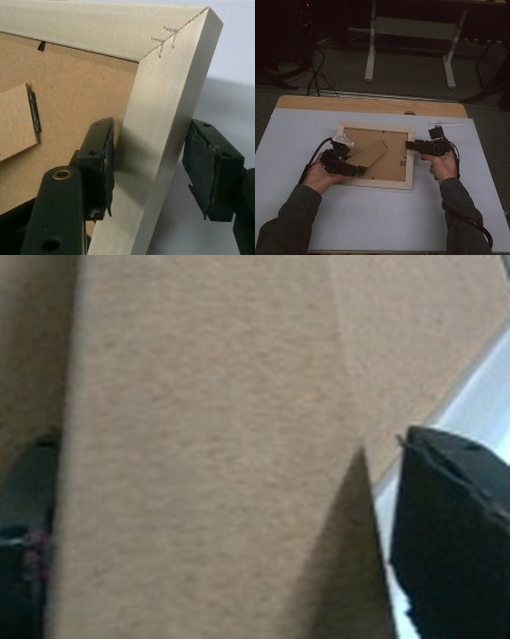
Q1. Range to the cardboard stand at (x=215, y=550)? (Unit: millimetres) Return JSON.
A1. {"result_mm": 79}

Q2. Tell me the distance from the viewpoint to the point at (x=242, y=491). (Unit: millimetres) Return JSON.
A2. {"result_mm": 83}

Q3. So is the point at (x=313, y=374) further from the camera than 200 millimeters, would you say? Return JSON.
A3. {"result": false}

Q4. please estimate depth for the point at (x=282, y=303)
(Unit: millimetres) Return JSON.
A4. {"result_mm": 99}

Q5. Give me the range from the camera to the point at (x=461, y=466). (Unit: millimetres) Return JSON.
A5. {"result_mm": 89}

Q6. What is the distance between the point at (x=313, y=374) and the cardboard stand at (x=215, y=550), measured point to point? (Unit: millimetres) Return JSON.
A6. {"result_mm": 31}

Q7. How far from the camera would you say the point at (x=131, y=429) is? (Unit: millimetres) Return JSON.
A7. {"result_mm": 81}

